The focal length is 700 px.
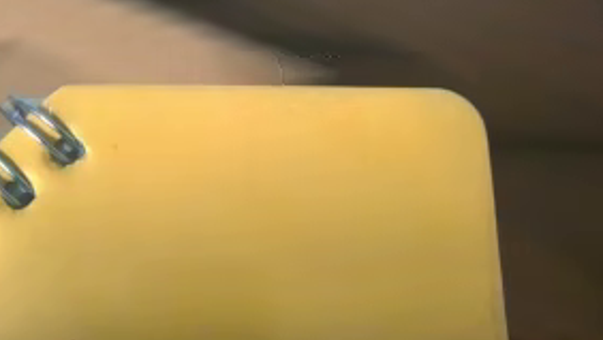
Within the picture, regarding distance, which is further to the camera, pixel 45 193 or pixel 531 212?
pixel 531 212

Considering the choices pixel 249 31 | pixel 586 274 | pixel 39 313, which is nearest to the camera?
pixel 39 313

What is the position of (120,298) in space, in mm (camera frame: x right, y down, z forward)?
(-22, 16, 83)

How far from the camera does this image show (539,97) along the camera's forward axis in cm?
29.9

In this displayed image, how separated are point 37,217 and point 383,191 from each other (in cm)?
4.5

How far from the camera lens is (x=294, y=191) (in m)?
0.091

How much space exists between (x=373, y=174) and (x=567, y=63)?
0.238 meters

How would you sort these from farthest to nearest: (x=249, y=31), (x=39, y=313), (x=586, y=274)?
1. (x=249, y=31)
2. (x=586, y=274)
3. (x=39, y=313)

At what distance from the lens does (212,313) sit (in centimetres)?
8.4

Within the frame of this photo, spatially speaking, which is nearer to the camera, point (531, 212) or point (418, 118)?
point (418, 118)

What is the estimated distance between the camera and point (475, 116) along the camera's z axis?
0.320ft

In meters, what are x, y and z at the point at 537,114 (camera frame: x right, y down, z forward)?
(0.094, -0.023, 0.297)

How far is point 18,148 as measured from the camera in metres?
0.087

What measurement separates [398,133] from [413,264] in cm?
1.7

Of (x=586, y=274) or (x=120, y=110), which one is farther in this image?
(x=586, y=274)

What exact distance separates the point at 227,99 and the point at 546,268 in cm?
21.0

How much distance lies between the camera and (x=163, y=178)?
0.089 m

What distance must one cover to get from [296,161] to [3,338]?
0.043m

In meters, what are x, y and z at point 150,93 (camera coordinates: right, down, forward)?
(-0.021, -0.010, 0.093)

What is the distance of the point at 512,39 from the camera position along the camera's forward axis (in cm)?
30.9

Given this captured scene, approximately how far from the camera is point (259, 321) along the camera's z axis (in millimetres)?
85

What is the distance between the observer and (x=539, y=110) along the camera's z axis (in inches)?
11.69

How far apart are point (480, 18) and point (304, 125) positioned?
240 millimetres
